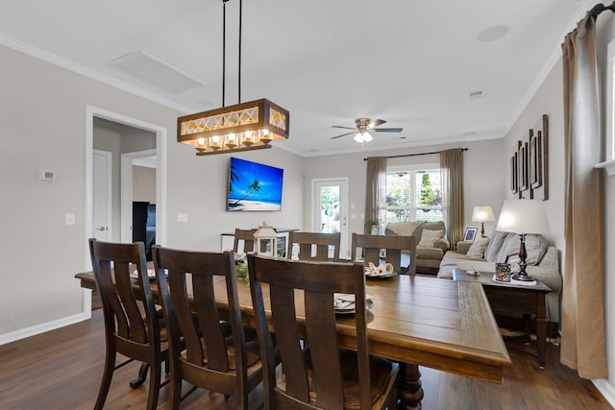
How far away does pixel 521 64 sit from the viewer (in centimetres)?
309

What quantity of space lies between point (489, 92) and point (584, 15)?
1598 mm

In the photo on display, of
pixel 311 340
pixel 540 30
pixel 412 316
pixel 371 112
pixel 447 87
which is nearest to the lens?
pixel 311 340

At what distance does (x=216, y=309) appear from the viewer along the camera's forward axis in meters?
1.35

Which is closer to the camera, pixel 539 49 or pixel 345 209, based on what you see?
pixel 539 49

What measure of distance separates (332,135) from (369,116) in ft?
4.22

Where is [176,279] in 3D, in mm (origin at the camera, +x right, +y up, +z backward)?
(-594, -339, -1382)

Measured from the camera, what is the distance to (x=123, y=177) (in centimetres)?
488

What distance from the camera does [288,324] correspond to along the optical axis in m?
1.14

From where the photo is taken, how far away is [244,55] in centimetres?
288

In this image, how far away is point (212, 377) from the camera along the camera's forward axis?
141 centimetres

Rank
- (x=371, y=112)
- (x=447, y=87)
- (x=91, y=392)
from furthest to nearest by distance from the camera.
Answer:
(x=371, y=112), (x=447, y=87), (x=91, y=392)

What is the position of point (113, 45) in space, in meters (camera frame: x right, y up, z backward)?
(-1.73, 1.43, -2.73)

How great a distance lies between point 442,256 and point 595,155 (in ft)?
11.7

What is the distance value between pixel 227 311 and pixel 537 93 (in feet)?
13.3

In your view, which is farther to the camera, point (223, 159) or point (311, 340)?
point (223, 159)

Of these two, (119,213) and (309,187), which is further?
(309,187)

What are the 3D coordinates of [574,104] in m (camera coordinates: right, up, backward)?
(1.82, 0.69, -2.09)

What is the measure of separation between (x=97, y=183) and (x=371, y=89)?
4.25m

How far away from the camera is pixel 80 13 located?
7.58 feet

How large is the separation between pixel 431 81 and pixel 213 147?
2554 millimetres

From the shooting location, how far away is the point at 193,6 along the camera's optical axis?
2221 millimetres

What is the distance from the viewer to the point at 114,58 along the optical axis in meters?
2.95
